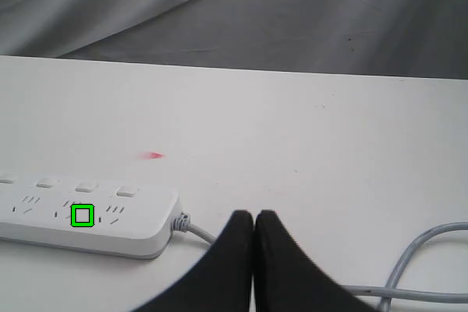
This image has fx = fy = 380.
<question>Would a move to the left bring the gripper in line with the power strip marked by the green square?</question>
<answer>Yes</answer>
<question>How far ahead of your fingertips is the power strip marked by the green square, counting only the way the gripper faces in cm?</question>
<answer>20.2 cm</answer>
